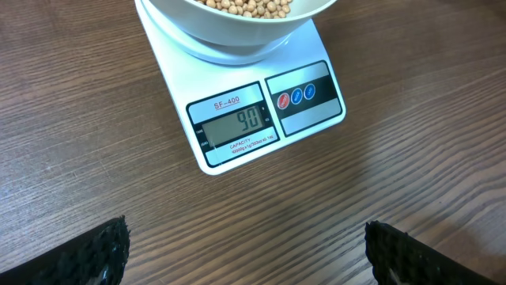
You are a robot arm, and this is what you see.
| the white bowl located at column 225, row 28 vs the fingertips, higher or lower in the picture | higher |
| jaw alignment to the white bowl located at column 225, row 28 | left 16 millimeters / up 66 millimeters |
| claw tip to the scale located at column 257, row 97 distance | 148 millimeters |
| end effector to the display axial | 133 millimeters |
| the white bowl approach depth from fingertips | 95 millimeters |
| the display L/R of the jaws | left |
